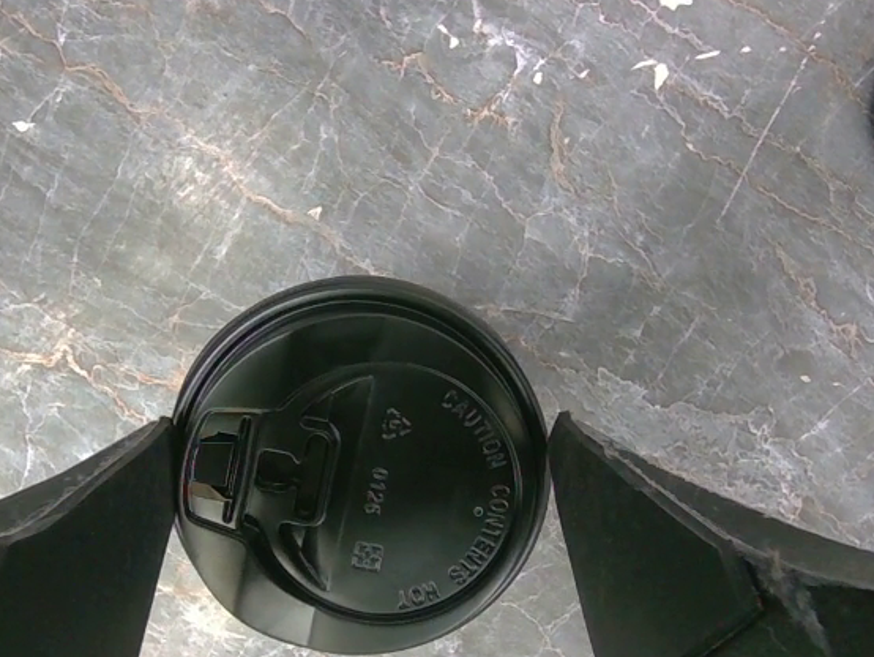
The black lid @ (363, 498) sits 0.5 inches from the gripper's fingertips.
